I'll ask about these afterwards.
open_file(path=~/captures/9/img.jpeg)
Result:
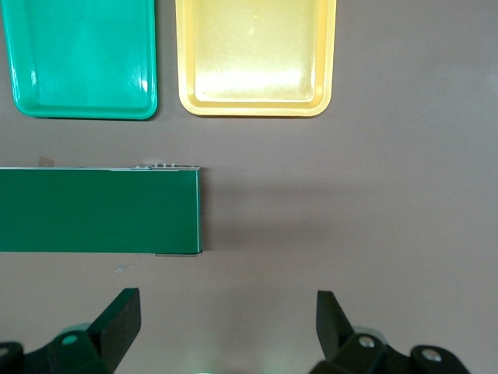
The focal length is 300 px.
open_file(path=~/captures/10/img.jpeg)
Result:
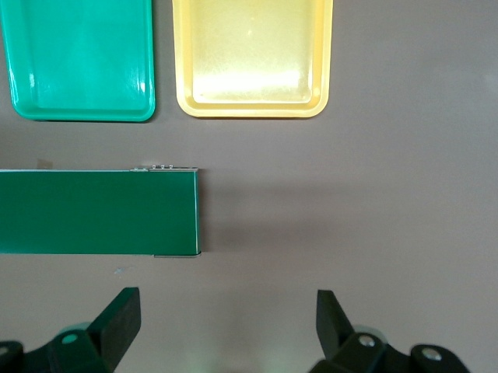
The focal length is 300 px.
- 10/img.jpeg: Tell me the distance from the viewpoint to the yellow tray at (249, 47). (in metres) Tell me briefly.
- 0.531 m from the camera.
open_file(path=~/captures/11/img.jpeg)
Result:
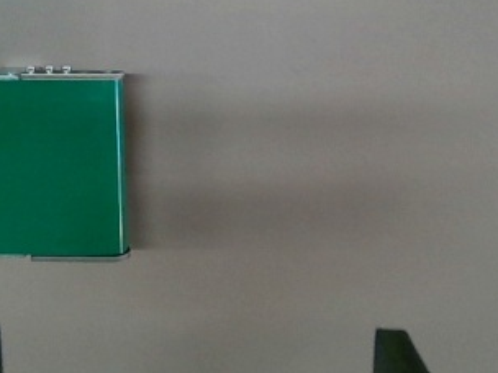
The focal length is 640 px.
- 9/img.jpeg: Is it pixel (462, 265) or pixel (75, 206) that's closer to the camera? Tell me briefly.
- Pixel (75, 206), it seems.
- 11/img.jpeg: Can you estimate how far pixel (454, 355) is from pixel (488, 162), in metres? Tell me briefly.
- Roughly 0.201 m in a straight line.
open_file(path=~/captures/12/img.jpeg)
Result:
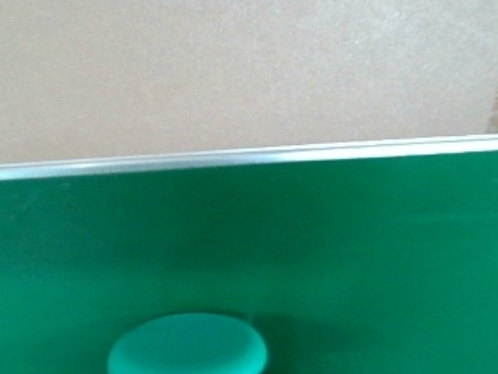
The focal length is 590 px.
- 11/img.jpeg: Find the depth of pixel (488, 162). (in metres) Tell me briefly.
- Around 0.597 m.
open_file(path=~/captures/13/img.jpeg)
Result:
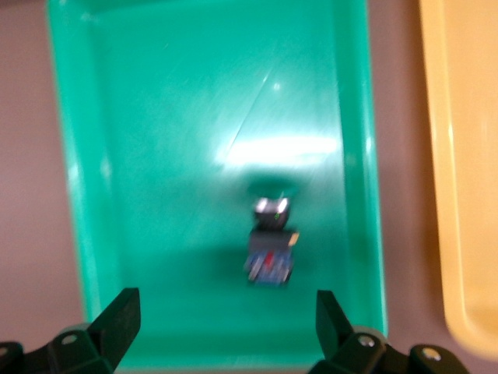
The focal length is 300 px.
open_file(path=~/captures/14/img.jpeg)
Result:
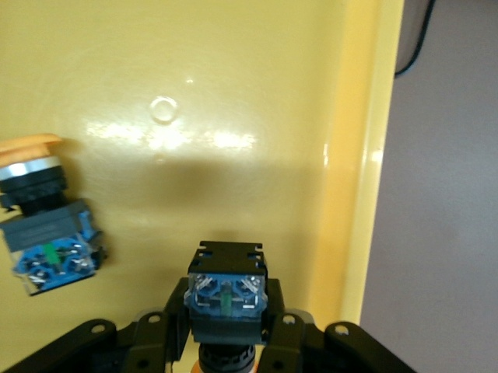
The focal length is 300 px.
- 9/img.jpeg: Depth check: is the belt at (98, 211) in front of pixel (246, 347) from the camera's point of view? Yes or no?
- yes
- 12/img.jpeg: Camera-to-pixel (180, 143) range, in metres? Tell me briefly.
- Around 0.218 m.
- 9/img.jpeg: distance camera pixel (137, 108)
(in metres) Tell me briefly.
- That's 0.549 m.
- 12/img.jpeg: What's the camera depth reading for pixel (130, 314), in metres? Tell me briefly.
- Close to 0.156 m.
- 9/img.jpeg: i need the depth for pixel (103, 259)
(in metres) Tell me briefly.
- 0.611 m.
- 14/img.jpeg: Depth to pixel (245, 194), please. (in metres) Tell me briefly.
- 0.199 m from the camera.
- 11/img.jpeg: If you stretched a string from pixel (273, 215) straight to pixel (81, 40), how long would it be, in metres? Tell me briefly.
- Looks like 0.239 m.
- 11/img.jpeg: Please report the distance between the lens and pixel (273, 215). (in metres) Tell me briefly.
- 0.608 m.
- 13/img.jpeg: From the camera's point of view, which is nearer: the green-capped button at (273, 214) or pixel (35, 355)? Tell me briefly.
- Pixel (35, 355) is closest.
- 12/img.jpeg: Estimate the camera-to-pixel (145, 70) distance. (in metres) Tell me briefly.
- Maybe 0.215 m.
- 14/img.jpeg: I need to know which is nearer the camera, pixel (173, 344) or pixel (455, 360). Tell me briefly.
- That would be pixel (173, 344).
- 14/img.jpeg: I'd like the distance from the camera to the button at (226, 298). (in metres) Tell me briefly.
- Roughly 0.124 m.
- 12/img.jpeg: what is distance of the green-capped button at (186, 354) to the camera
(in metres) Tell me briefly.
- Roughly 0.139 m from the viewpoint.
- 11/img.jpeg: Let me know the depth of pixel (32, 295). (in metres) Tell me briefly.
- Close to 0.628 m.
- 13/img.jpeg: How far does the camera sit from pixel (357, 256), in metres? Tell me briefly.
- Estimated at 0.246 m.
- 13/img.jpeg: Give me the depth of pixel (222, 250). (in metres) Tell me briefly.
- Somewhere near 0.267 m.
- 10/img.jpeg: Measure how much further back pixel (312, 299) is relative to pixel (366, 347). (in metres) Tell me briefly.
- About 0.527 m further away.
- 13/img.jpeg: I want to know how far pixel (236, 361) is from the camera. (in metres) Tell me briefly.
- Looks like 0.250 m.
